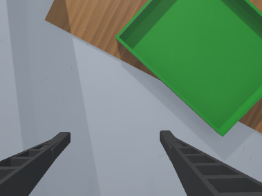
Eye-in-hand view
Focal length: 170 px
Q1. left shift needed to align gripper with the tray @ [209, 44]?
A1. No

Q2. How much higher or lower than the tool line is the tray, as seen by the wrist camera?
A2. Up 10.3 centimetres

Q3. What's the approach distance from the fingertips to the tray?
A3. 10.1 centimetres

